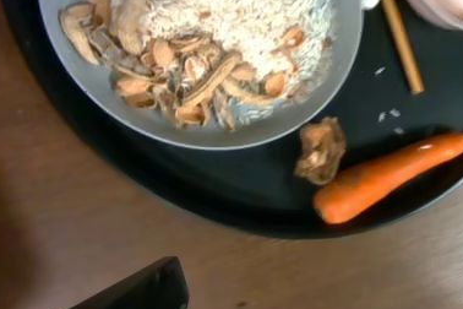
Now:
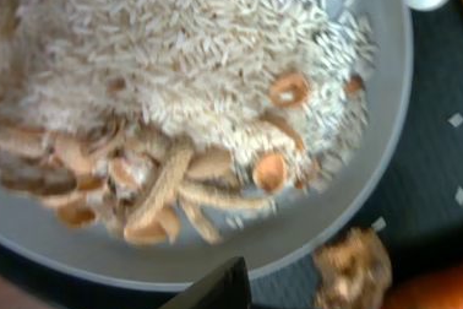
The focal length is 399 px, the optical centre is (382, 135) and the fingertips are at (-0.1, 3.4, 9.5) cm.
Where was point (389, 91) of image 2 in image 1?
[345, 48]
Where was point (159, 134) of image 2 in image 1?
[219, 48]
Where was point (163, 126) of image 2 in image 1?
[223, 44]
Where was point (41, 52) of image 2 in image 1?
out of view
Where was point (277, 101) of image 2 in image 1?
[286, 43]
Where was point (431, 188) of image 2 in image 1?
[365, 114]
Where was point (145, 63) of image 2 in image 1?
[222, 6]
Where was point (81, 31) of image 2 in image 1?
out of view
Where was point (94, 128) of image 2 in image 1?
[186, 35]
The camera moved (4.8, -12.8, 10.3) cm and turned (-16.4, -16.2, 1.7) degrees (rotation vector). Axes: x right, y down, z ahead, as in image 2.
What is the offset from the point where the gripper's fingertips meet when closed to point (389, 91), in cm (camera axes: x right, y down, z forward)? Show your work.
In image 1: (345, 48)
Lens distortion: small
Corrected for the turn = (345, 48) rotated by (16.4, 16.2, -1.7) degrees = (457, -87)
Disparity in y = -87 - 91 = -178 px
Pixels from centre = -87 - 135 = -222 px
Depth = (focal length * move down - pixels from centre * move ahead) / disparity = (399 * (-12.8) - (-222) * 10.3) / (-178) = (-5107.2 - (-2286.6)) / (-178) = -2820.6 / (-178) = 15.8 cm
Right of the camera = (x - centre x) * depth / focal length = (389 - 382) * 15.8 / 399 = 0.3 cm
Down from the camera = (y - centre y) * depth / focal length = (91 - 135) * 15.8 / 399 = -1.7 cm
From the fingertips = (right, down, depth) - fingertips = (0.3, -1.7, 15.8) - (-0.1, 3.4, 9.5) = (0.4, -5.1, 6.3) cm
Would closing now pinch that exact spot? no
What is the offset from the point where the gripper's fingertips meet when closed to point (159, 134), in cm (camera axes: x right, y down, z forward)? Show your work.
In image 1: (219, 48)
Lens distortion: small
Corrected for the turn = (219, 48) rotated by (16.4, 16.2, -1.7) degrees = (326, -68)
Disparity in y = -68 - 134 = -202 px
Pixels from centre = -68 - 135 = -203 px
Depth = (focal length * move down - pixels from centre * move ahead) / disparity = (399 * (-12.8) - (-203) * 10.3) / (-202) = (-5107.2 - (-2090.9)) / (-202) = -3016.3 / (-202) = 14.9 cm
Right of the camera = (x - centre x) * depth / focal length = (159 - 382) * 14.9 / 399 = -8.3 cm
Down from the camera = (y - centre y) * depth / focal length = (134 - 135) * 14.9 / 399 = 0.0 cm
From the fingertips = (right, down, depth) - fingertips = (-8.3, 0.0, 14.9) - (-0.1, 3.4, 9.5) = (-8.2, -3.4, 5.4) cm
Would closing now pinch that exact spot? no
